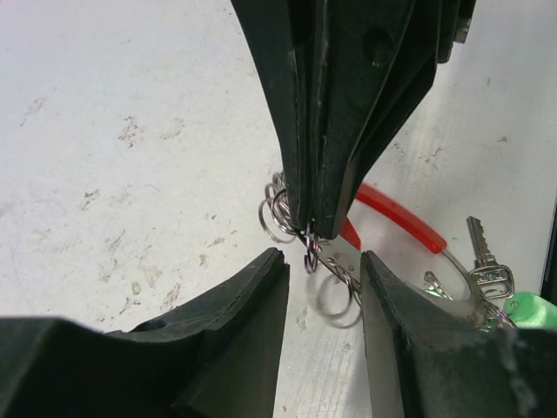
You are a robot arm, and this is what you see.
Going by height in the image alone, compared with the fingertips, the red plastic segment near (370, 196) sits higher.
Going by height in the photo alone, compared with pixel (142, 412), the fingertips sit higher.
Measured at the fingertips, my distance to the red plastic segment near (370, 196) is 4.4 inches.
